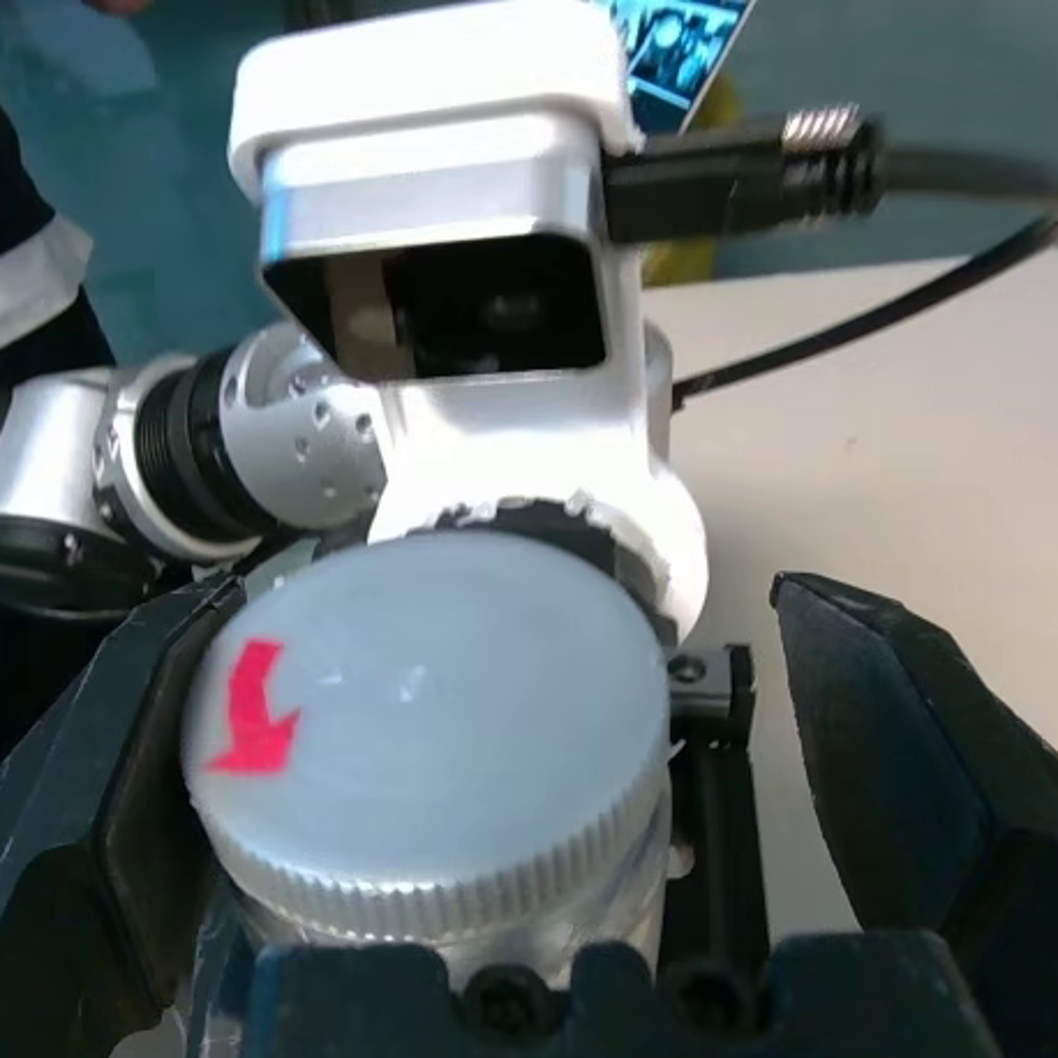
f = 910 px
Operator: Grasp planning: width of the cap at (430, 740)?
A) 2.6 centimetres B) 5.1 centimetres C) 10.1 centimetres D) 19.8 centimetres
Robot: B) 5.1 centimetres
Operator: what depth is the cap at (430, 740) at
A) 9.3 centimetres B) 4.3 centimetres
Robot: A) 9.3 centimetres
